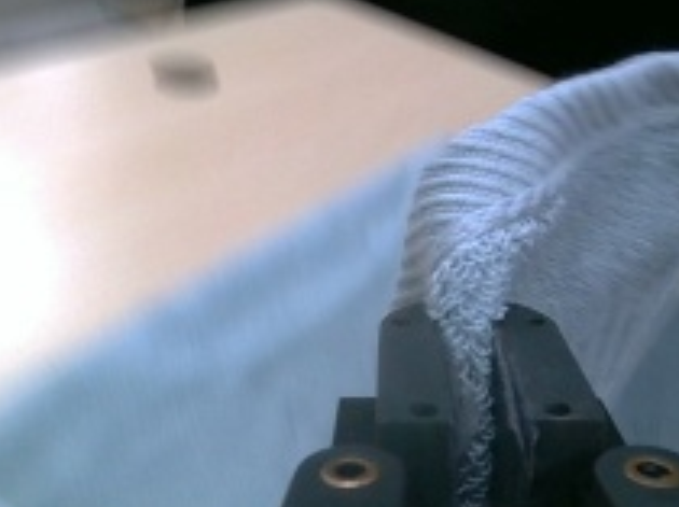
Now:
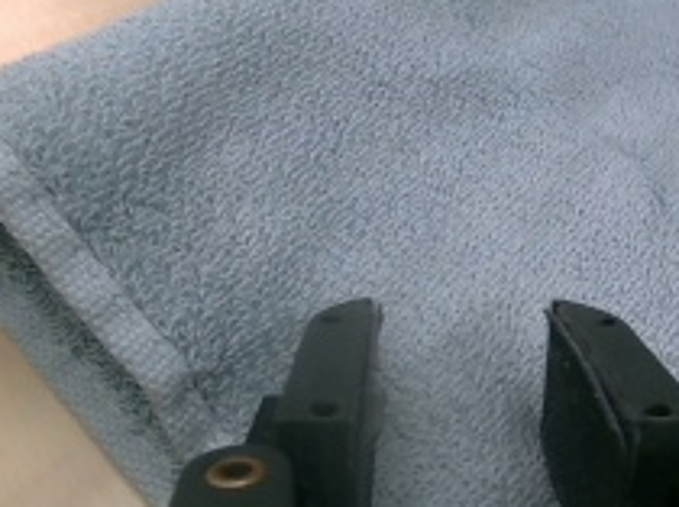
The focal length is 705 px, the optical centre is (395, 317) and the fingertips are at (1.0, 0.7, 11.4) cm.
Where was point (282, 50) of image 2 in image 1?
[93, 385]
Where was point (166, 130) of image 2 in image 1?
[33, 441]
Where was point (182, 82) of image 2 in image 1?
[40, 414]
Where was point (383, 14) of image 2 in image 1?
[149, 353]
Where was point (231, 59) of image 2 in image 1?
[66, 396]
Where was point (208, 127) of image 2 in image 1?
[55, 435]
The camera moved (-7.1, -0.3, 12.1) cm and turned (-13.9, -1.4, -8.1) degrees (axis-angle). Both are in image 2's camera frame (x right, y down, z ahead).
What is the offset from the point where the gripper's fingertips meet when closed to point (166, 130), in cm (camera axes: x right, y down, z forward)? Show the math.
Match in image 1: (33, 441)
Lens distortion: too large to triangulate
Depth by eye ≈ 10.8 cm
Right of the camera = (x - centre x) × depth / focal length = (166 - 395) × 10.8 / 705 = -3.5 cm
Down from the camera = (y - centre y) × depth / focal length = (130 - 317) × 10.8 / 705 = -2.9 cm
From the fingertips = (right, down, depth) - fingertips = (-3.5, -2.9, 10.8) - (1.0, 0.7, 11.4) = (-4.5, -3.6, -0.6) cm
Between the fingers? no
